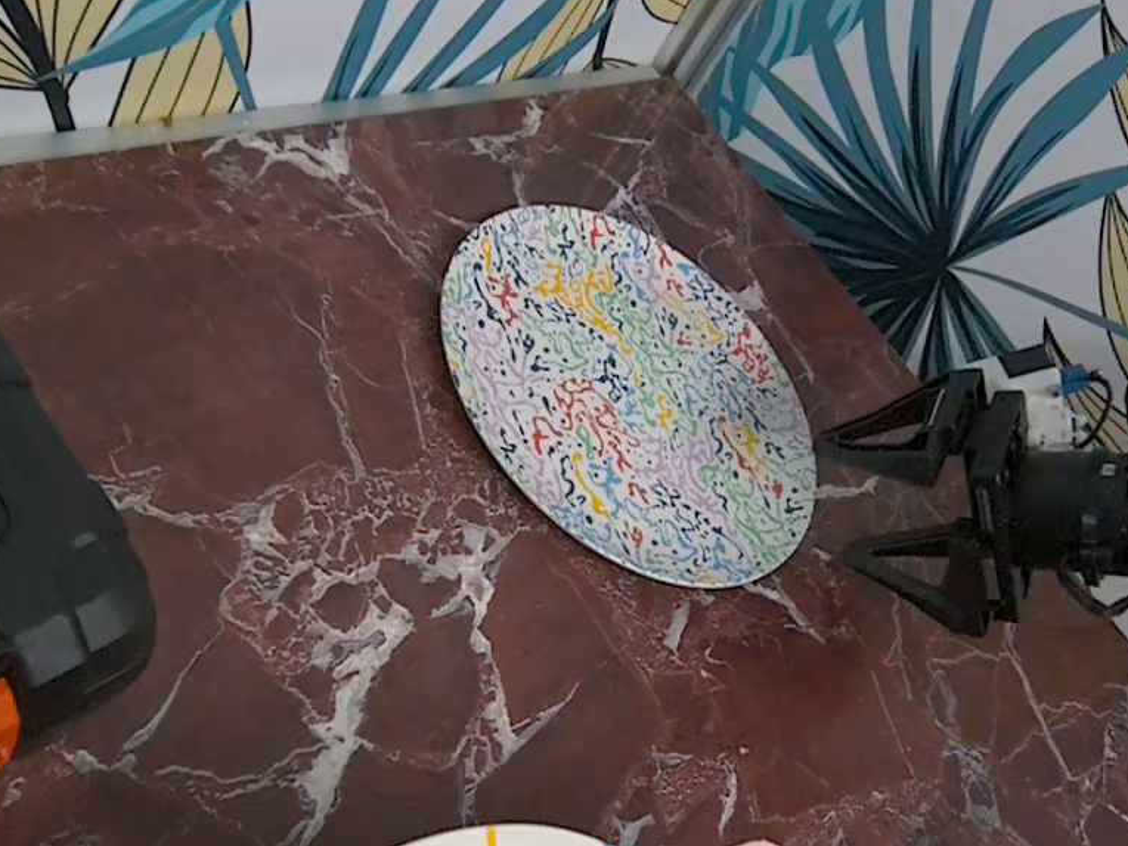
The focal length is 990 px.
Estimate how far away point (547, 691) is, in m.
0.460
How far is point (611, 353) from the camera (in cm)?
59.5
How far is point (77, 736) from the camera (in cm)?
35.6
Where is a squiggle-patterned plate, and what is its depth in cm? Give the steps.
Location: (628, 396)
Edge pixels: (468, 236), (789, 557)
Apparent size = √((789 - 468)² + (557 - 236)²) = 454 px
Real size ≈ 25.5 cm
Distance from the camera = focal length · real size / apparent size = 990 · 25.5 / 454 = 55.6 cm
